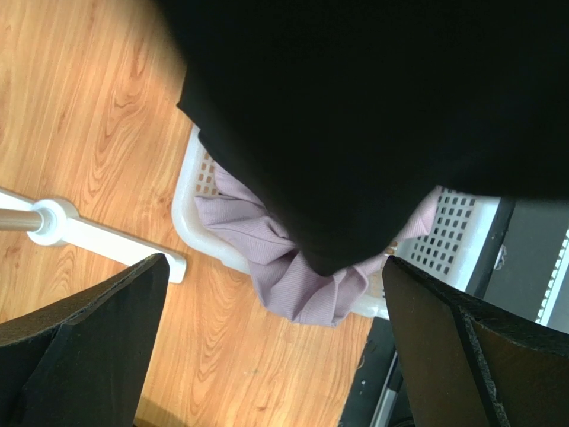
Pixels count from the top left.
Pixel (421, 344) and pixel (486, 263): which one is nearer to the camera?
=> pixel (421, 344)
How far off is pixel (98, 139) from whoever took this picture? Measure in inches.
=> about 18.9 inches
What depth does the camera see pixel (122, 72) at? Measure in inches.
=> about 18.7 inches
